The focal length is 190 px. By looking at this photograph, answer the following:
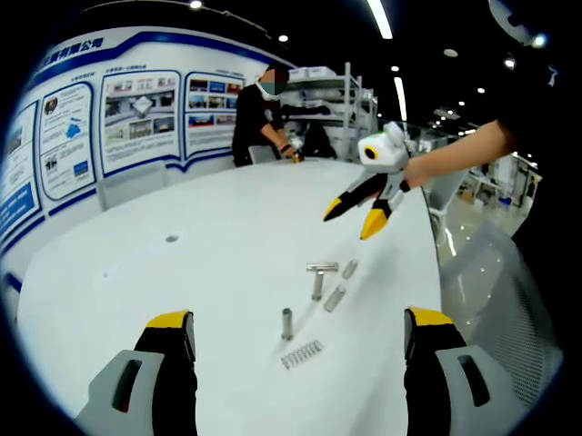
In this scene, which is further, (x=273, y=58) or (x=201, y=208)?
(x=273, y=58)

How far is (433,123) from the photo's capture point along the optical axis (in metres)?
3.952

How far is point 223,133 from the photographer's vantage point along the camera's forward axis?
2280 mm

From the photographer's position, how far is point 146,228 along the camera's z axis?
46.5 centimetres

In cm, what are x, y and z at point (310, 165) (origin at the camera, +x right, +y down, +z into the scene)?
(10.7, -42.8, 140.3)

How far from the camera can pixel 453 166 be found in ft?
0.874

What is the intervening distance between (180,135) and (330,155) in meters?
1.841

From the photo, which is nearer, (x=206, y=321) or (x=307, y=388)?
(x=307, y=388)

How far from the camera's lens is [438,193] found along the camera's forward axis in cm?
105.9

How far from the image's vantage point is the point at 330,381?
167 millimetres

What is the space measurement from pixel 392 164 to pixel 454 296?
0.935 ft

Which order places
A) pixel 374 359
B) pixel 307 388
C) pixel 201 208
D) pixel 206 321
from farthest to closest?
pixel 201 208 > pixel 206 321 > pixel 374 359 > pixel 307 388

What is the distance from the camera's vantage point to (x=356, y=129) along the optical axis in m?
2.613

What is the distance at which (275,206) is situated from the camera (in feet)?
2.090

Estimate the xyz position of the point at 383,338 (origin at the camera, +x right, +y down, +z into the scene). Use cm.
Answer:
(12.3, 16.4, 21.7)

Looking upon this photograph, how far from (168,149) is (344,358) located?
234.1cm

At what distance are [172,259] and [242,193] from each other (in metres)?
0.451
